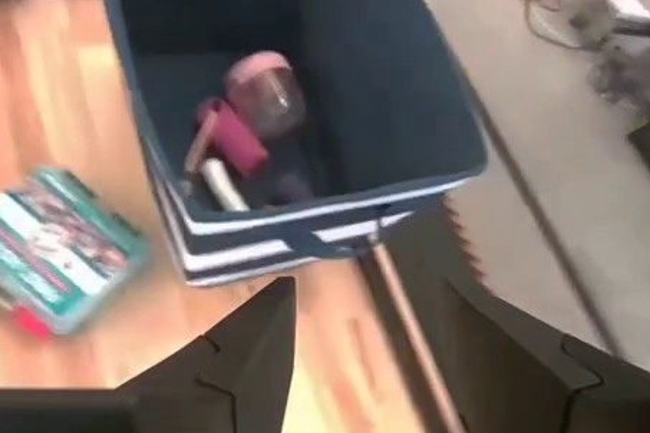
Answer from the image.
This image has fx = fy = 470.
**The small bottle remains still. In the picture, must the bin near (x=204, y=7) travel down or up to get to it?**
down

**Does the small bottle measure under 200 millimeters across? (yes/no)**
yes

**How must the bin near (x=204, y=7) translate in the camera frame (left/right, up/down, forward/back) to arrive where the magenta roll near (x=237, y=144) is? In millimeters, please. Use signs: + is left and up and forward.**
(-45, -177, -14)

